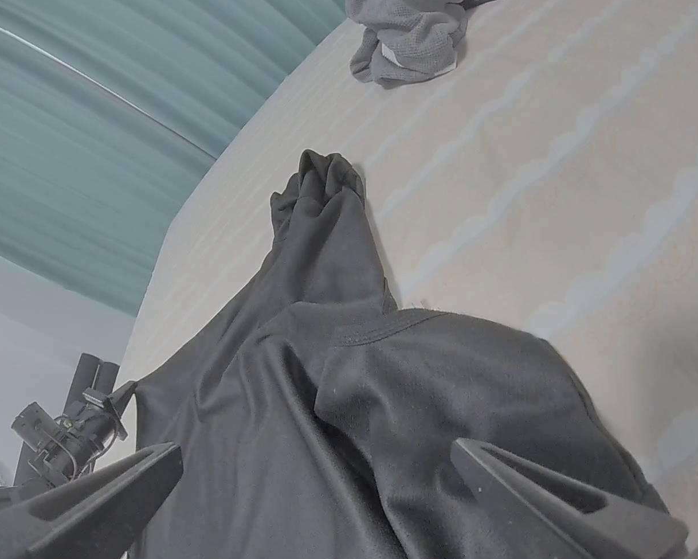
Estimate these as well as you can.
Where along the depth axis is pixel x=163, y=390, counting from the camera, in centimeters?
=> It's 36.9 cm away.
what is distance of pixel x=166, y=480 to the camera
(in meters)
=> It's roughly 0.067 m from the lens.
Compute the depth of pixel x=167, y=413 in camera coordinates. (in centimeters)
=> Estimated at 33.9 cm.
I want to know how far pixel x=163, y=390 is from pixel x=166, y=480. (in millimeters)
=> 387 mm
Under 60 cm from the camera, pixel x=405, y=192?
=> Yes.
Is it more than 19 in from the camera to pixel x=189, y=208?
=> Yes.
